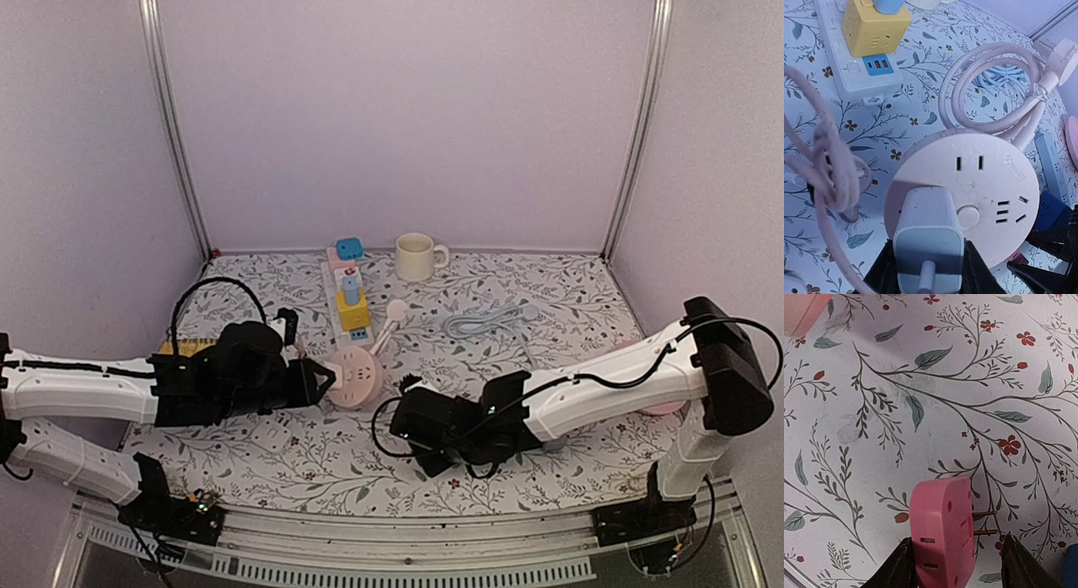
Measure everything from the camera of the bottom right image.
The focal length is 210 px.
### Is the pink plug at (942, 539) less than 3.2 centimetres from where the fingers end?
Yes.

